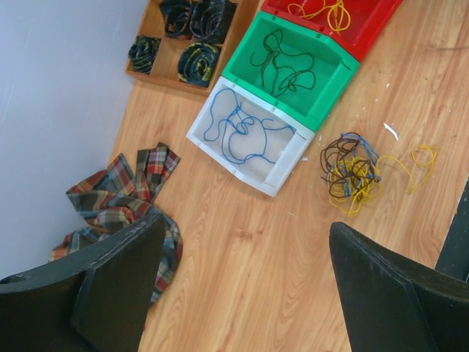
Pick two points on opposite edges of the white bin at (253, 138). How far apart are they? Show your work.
Real size: about 18.6 cm
Edge pixels: (201, 109), (294, 165)
Size in the image = sqrt((294 - 201)^2 + (165 - 109)^2) = 109 px
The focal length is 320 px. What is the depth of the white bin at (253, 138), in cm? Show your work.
Depth = focal length * real size / size in the image = 320 * 18.6 / 109 = 54.6 cm
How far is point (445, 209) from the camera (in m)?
0.42
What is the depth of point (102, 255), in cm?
9.4
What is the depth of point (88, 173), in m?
0.75
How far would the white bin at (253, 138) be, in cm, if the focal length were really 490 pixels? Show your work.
Depth = focal length * real size / size in the image = 490 * 18.6 / 109 = 83.6 cm
